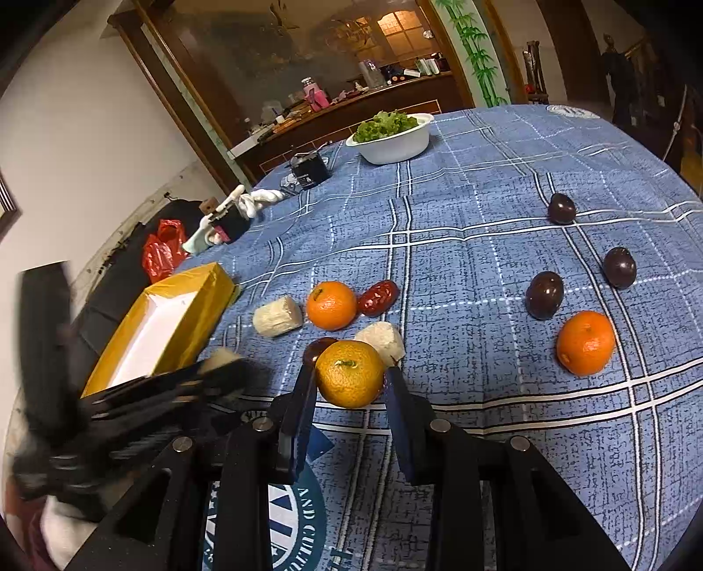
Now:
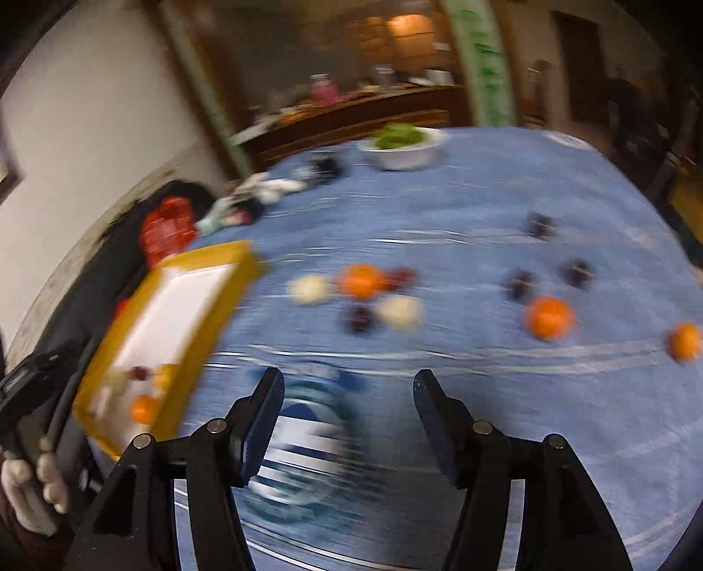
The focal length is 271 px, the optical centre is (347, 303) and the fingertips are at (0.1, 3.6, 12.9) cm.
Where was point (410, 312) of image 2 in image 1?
[388, 345]
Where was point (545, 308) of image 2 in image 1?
[579, 326]
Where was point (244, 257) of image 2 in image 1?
[214, 281]
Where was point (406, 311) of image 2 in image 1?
[382, 344]
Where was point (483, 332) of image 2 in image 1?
[491, 368]
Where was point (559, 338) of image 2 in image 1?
[603, 372]
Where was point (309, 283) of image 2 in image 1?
[276, 309]
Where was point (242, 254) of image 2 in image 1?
[213, 278]
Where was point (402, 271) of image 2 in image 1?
[384, 286]
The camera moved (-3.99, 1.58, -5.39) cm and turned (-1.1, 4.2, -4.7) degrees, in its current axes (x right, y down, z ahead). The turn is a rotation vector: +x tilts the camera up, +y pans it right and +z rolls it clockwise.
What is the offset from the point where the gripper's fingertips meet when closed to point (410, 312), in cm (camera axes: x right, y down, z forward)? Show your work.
Same point in image 1: (388, 345)
Lens distortion: small
Without the rotation = (388, 345) rotated by (1.1, -4.2, 4.7) degrees = (364, 342)
Disparity in x = 364 - 410 = -46 px
Pixels from centre = 364 - 347 = 17 px
Depth = (focal length × move right - pixels from centre × move ahead) / disparity = (271 × (-3.99) - 17 × (-5.39)) / (-46) = (-1081.29 - (-91.63)) / (-46) = -989.66 / (-46) = 21.5 cm
Right of the camera = (x - centre x) × depth / focal length = (410 - 347) × 21.5 / 271 = 5.0 cm
Down from the camera = (y - centre y) × depth / focal length = (312 - 303) × 21.5 / 271 = 0.7 cm
Offset = (right, down, depth) - fingertips = (5.0, 0.7, 21.5) - (0.1, 3.6, 12.9) = (4.9, -2.9, 8.6) cm
Between the fingers? no
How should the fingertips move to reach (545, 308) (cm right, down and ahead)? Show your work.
Same point in image 1: (579, 326)
Lens distortion: too large to triangulate
Estimated depth ≈ 15.6 cm
Right of the camera ≈ 14.3 cm
Down from the camera ≈ 0.4 cm
Offset = (right, down, depth) - fingertips = (14.3, 0.4, 15.6) - (0.1, 3.6, 12.9) = (14.2, -3.2, 2.7) cm
Between the fingers? no
